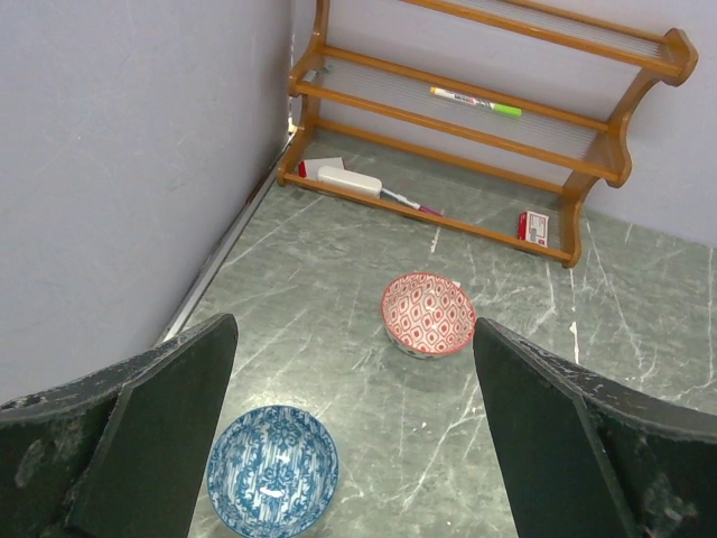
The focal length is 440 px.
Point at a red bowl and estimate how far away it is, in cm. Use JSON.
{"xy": [429, 314], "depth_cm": 58.4}
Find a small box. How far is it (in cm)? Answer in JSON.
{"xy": [531, 223], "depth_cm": 71.6}
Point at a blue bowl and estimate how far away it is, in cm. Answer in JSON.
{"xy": [272, 471], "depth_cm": 44.2}
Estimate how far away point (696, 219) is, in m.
0.765
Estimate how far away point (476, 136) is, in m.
0.615
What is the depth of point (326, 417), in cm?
49.3
